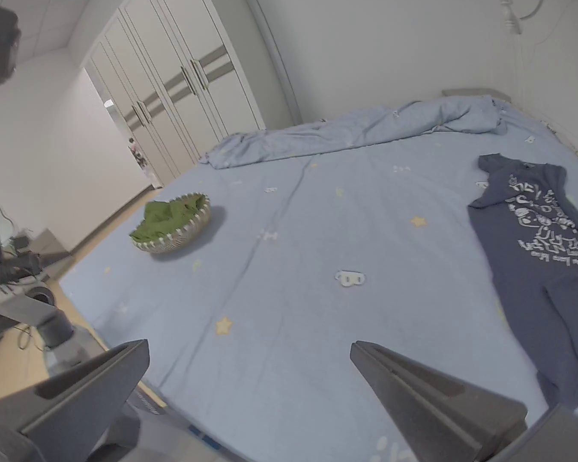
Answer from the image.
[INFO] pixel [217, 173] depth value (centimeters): 109
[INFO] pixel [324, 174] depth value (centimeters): 70
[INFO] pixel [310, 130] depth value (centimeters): 95
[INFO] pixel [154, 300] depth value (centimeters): 43
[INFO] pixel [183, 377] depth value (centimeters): 27
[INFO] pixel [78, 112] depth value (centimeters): 213
